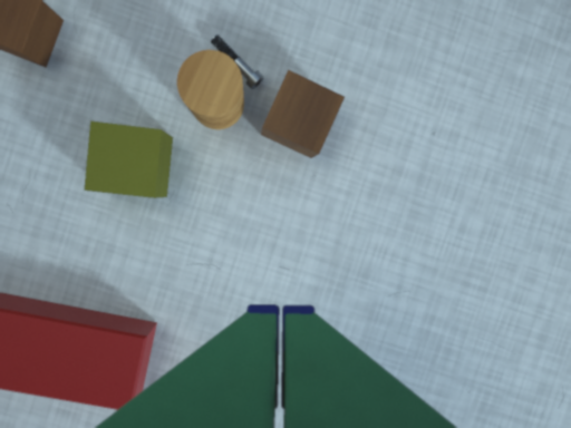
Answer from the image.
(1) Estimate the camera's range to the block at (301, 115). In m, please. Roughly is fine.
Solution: 0.21 meters
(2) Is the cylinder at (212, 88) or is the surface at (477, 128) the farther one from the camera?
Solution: the surface at (477, 128)
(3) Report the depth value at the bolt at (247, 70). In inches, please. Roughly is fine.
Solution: 9 inches
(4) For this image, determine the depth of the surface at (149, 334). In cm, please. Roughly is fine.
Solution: 23 centimeters
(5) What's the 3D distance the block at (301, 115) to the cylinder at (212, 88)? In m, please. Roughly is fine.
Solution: 0.04 meters
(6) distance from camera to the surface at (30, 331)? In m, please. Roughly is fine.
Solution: 0.21 meters
